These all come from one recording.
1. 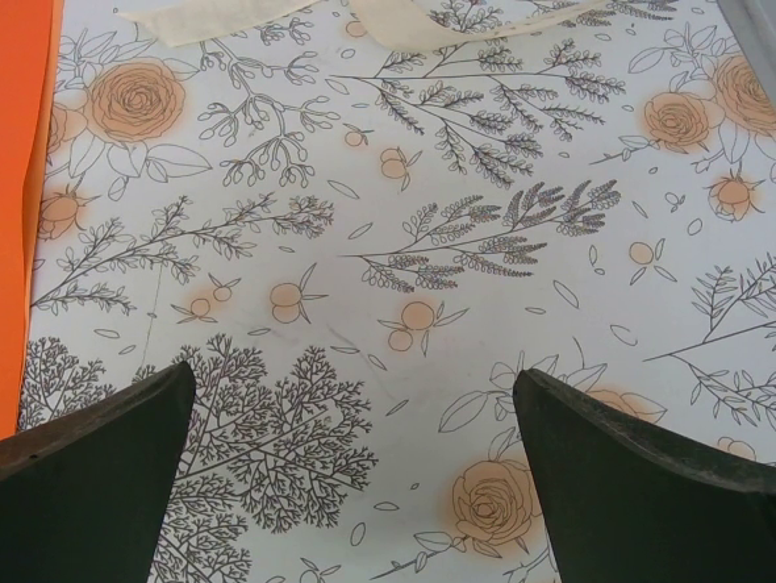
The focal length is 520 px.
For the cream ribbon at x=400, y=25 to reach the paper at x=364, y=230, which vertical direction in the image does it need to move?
down
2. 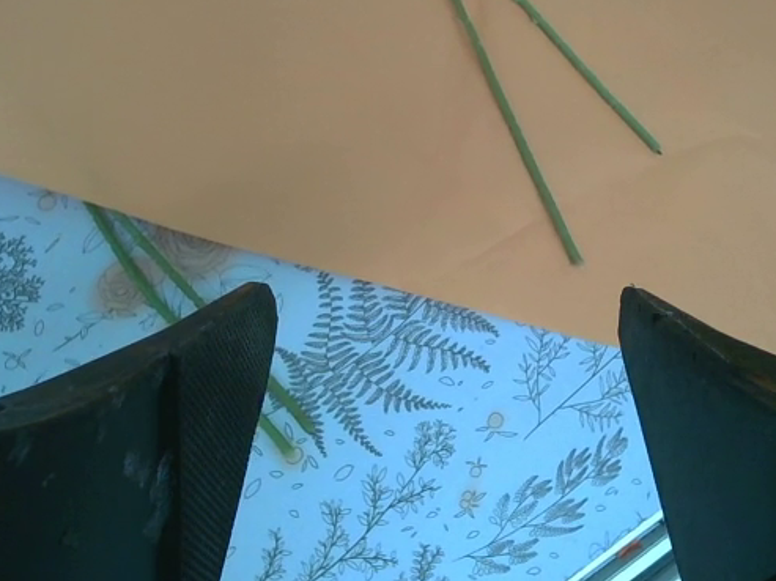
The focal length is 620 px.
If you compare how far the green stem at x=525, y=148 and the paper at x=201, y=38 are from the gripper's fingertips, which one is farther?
the paper
